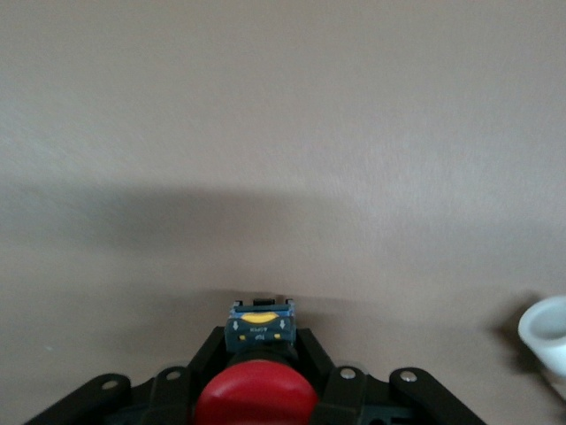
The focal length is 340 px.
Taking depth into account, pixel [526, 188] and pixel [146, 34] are 22cm apart.
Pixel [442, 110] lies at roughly 18cm from the camera.
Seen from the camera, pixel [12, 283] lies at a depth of 18cm.
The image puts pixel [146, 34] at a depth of 17cm.
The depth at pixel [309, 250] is 18cm.
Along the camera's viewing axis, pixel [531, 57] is 18cm out.
